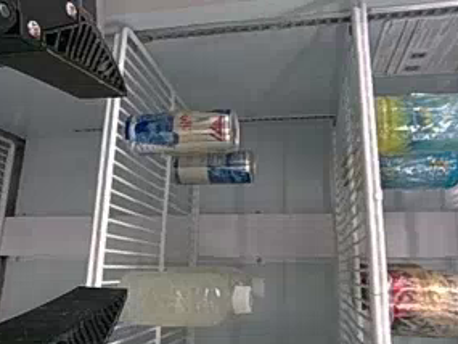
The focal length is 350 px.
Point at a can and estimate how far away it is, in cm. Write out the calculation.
Pixel: (206, 169)
Endpoints: (173, 170), (254, 166)
Size in pixels = sqrt((254 - 173)**2 + (170 - 166)**2) = 81 px
Physical size ~ 12.9 cm
Distance from the camera = focal length * physical size / size in pixels = 350 * 12.9 / 81 = 55.7 cm
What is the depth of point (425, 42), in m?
0.466
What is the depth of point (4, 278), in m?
0.773
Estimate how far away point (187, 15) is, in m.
0.422
